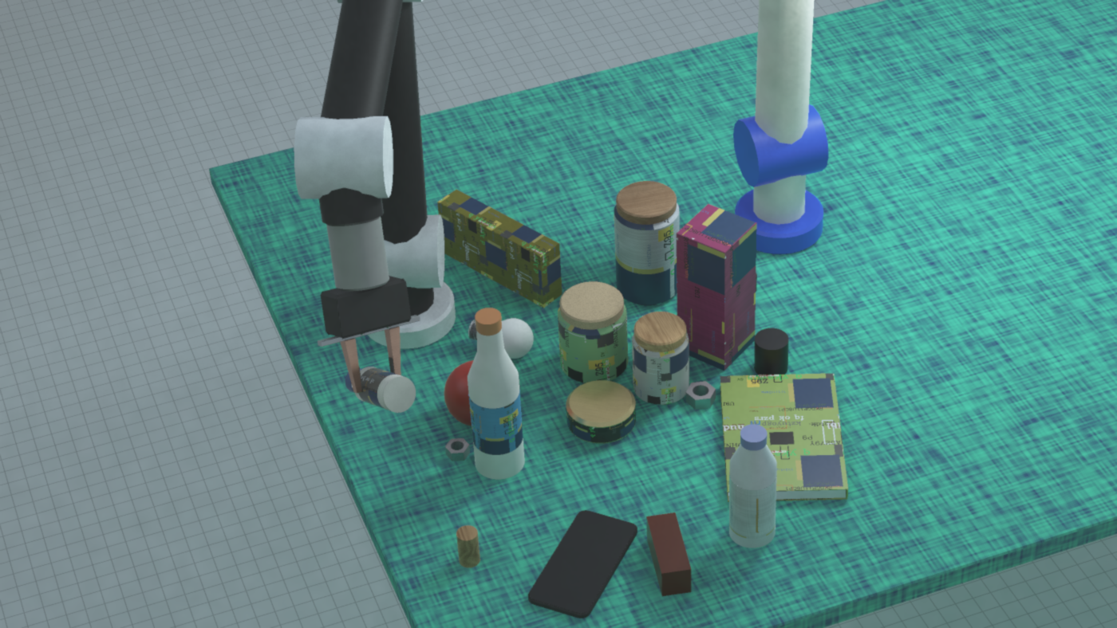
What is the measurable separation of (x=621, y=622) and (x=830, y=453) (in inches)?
14.01

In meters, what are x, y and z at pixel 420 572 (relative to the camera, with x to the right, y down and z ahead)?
(-0.159, 0.299, 2.692)

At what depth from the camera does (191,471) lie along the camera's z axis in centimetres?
407.3

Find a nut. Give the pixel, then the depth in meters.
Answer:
(457, 445), 2.846 meters

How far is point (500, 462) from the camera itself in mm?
2788

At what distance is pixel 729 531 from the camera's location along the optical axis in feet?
8.91

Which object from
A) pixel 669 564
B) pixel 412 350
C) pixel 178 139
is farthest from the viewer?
pixel 178 139

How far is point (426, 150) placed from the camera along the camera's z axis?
333.3 centimetres

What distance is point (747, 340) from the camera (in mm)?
2962

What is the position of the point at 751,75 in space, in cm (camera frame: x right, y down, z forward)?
(28.4, -35.3, 344.4)

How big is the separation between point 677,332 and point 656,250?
17.4 centimetres

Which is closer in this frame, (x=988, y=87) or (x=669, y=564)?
(x=669, y=564)

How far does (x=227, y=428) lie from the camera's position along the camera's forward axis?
415.5 cm

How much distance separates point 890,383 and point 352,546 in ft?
4.26

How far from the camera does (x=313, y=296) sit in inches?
121.64

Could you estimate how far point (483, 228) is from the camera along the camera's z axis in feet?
10.01

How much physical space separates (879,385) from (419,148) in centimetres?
64.3

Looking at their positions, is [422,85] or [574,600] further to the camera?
[422,85]

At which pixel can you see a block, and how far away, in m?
(669, 554), 2.646 m
